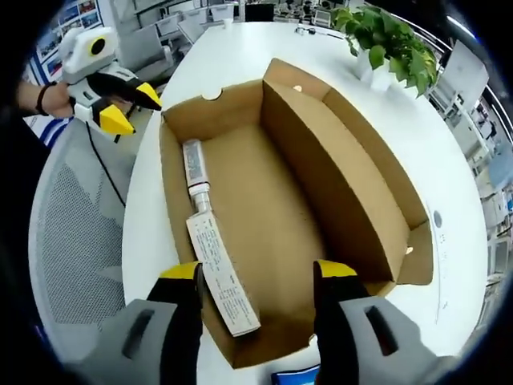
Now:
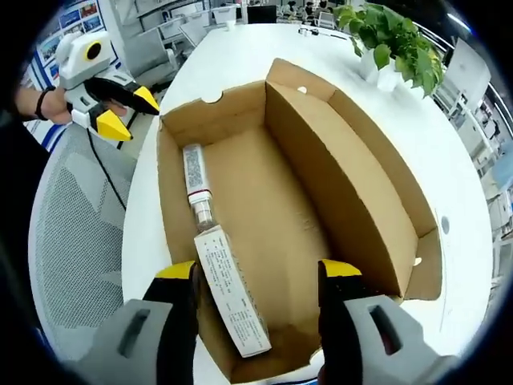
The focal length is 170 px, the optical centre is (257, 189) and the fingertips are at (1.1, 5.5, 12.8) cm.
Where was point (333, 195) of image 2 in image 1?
[327, 189]
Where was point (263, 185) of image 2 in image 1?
[259, 179]
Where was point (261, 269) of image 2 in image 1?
[255, 257]
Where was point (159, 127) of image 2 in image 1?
[161, 123]
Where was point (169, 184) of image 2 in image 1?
[171, 175]
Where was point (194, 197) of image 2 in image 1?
[194, 189]
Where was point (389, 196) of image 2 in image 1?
[381, 191]
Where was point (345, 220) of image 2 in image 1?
[338, 212]
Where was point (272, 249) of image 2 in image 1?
[266, 239]
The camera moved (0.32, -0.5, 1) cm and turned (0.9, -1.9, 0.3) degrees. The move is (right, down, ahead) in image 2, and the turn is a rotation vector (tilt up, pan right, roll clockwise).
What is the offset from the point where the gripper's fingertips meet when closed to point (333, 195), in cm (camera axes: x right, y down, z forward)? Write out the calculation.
Same point in image 1: (327, 189)
Lens distortion: small
With the camera's turn undone = (327, 189) rotated by (-0.9, 1.9, -0.3) degrees = (334, 191)
Parallax in y = 191 − 195 = -4 px, too small to triangulate
Depth by eye ≈ 15.7 cm
Right of the camera ≈ 7.7 cm
Down from the camera ≈ 0.5 cm
Offset = (right, down, depth) − fingertips = (7.7, 0.5, 15.7) − (1.1, 5.5, 12.8) = (6.6, -5.0, 2.9) cm
If I closed now, would that point be between the fingertips? no
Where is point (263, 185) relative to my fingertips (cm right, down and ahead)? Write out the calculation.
Same point in image 1: (259, 179)
Lens distortion: small
With the camera's turn undone = (259, 179) rotated by (-0.9, 1.9, -0.3) degrees = (265, 182)
Parallax in y = 182 − 185 = -3 px, too small to triangulate
Depth by eye ≈ 22.4 cm
Right of the camera = (x − centre x) × depth / focal length = (263 − 257) × 22.4 / 170 = 0.8 cm
Down from the camera = (y − centre y) × depth / focal length = (185 − 189) × 22.4 / 170 = -0.5 cm
Offset = (right, down, depth) − fingertips = (0.8, -0.5, 22.4) − (1.1, 5.5, 12.8) = (-0.3, -6.0, 9.6) cm
If I closed now, would that point be between the fingertips? no
